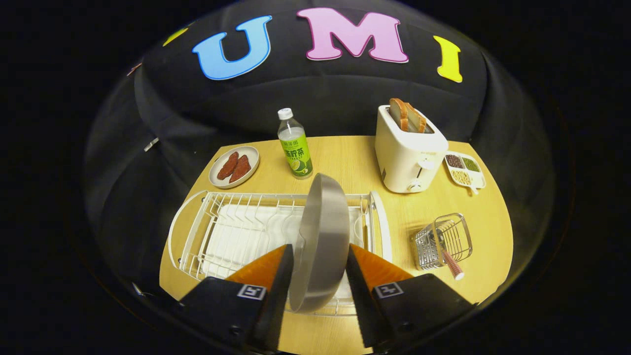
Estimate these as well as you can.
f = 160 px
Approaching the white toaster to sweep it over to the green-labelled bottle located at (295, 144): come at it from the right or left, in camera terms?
right
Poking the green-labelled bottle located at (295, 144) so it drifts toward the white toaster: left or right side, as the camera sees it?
left
